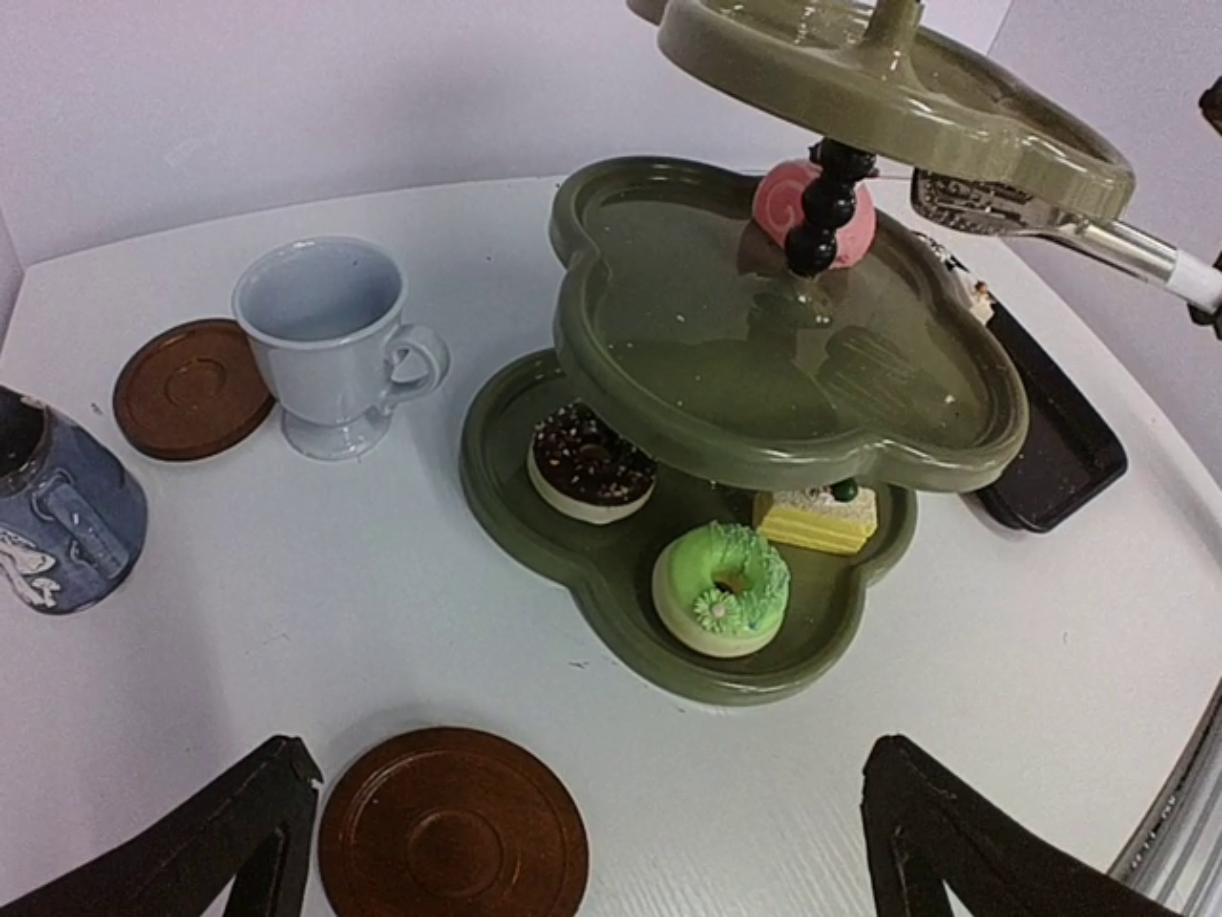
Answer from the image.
Turn this picture upside down. Is the yellow cake near (812, 520) then on the left or right of the white mug? Answer: left
Turn this picture through a full turn: is the yellow cake near (812, 520) then on the left or right of it? Answer: right
Suppose the picture is shown in a mirror. Does the white mug then appear on the right? Answer: yes
If a horizontal line sweeps up the photo from its bottom edge, which would it touch first, the yellow cake near (812, 520) or the white mug? Answer: the yellow cake
